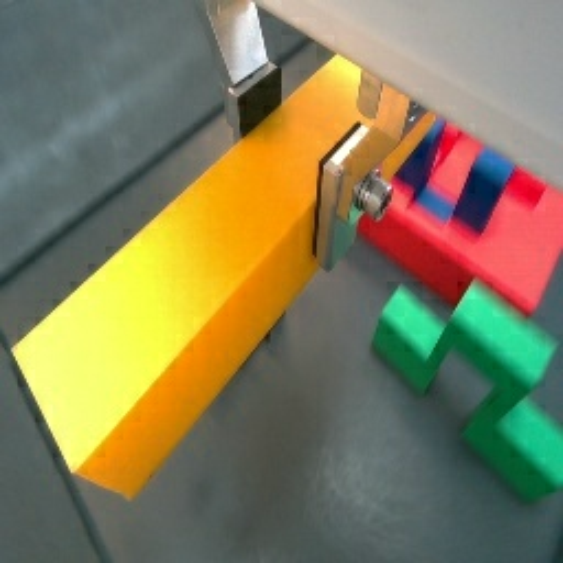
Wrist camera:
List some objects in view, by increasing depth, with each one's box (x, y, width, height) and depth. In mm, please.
1. blue block: [453, 150, 62, 83], 303 mm
2. red block: [358, 134, 205, 180], 326 mm
3. blue block: [396, 119, 50, 77], 355 mm
4. blue block: [416, 187, 37, 35], 378 mm

